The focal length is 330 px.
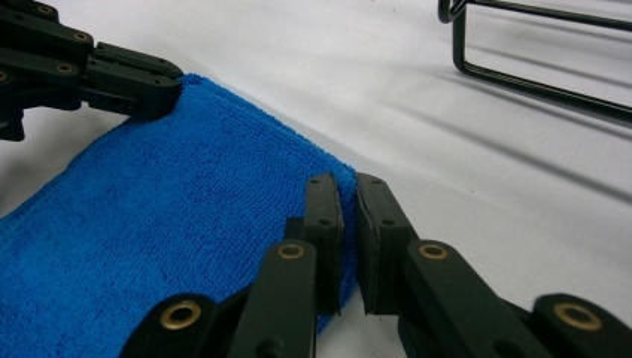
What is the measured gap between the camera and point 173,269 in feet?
0.36

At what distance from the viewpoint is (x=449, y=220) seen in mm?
108

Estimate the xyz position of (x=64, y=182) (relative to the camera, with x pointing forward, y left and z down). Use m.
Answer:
(0.165, 0.128, 0.002)

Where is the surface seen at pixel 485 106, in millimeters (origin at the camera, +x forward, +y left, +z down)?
(121, -64, -27)

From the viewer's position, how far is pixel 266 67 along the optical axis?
0.565 ft

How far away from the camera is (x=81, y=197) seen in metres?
0.16

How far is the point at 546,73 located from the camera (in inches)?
4.68

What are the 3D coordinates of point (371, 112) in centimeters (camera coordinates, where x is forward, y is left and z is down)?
(13.7, -2.4, -2.8)

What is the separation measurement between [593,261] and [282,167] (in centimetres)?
9.8

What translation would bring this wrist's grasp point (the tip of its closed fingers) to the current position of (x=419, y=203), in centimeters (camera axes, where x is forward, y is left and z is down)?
(0.1, -2.8, 0.2)

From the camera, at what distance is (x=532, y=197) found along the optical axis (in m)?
0.10

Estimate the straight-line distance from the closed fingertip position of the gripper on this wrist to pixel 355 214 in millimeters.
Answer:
20

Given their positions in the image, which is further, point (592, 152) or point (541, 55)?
point (541, 55)

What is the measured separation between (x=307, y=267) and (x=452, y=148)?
81mm

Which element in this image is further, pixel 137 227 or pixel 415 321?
pixel 137 227

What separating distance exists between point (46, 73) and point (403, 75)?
14.9 centimetres

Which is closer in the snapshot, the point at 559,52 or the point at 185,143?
the point at 559,52

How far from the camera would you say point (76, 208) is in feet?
0.50

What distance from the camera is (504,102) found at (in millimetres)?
119

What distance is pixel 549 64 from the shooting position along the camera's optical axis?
12.0 centimetres

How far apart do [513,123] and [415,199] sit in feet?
0.15

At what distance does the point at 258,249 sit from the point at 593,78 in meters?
0.13

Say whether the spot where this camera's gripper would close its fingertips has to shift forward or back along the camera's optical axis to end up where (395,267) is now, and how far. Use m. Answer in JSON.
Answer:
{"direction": "back", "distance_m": 0.039}

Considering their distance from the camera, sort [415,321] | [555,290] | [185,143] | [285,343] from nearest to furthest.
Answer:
[285,343] → [415,321] → [555,290] → [185,143]

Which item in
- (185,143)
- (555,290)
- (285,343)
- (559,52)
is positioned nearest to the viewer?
(285,343)

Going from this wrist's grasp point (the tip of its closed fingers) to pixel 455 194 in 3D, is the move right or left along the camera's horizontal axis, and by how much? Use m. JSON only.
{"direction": "right", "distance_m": 0.039}

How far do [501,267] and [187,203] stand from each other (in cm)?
11.2
